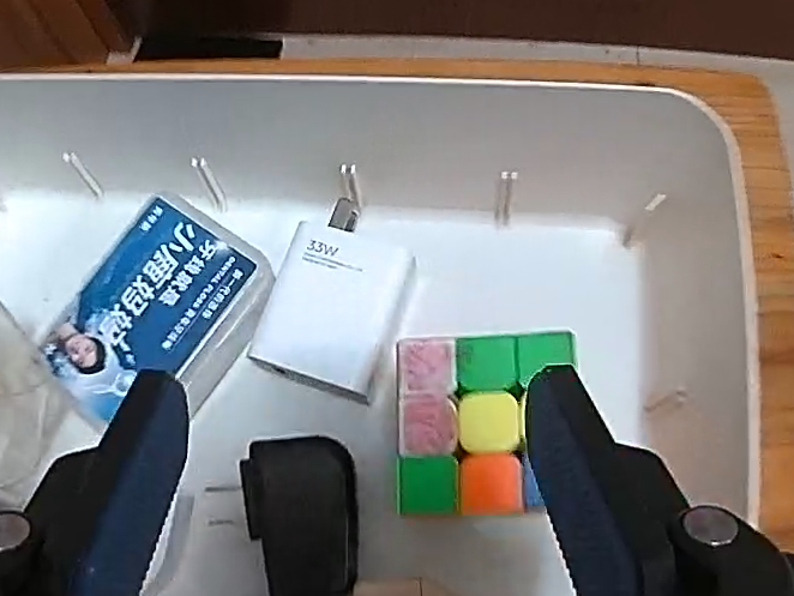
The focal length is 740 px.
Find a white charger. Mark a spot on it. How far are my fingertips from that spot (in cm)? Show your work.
Where the fingertips would meet: at (365, 397), depth ≈ 12.9 cm
White charger: at (337, 312), depth ≈ 25.0 cm
Ahead = object depth − fingertip depth = 25.0 − 12.9 = 12.1 cm
Right of the fingertips ≈ -0.8 cm
Down from the fingertips ≈ 0.4 cm
Distance = √(ahead² + right² + down²) = √(12.1² + (-0.8)² + 0.4²) = 12.1 cm
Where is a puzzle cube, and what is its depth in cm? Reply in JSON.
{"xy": [475, 426], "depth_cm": 20.2}
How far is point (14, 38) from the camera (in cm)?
98.3
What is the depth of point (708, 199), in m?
0.209
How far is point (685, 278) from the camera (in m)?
0.223
